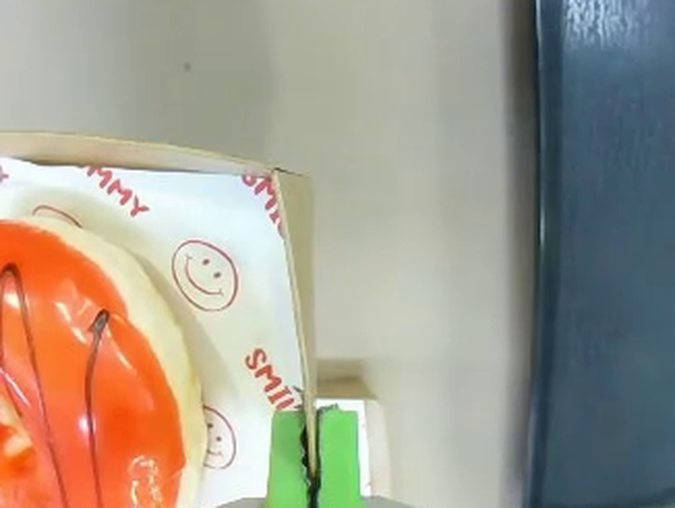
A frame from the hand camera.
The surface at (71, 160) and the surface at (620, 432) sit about 14 in from each other.
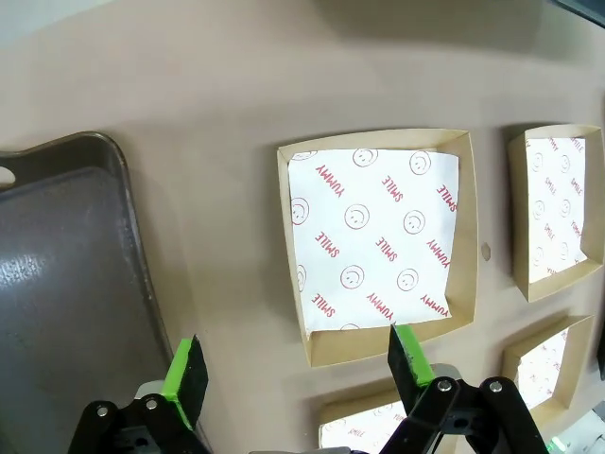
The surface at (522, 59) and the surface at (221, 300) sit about 13 in from each other.
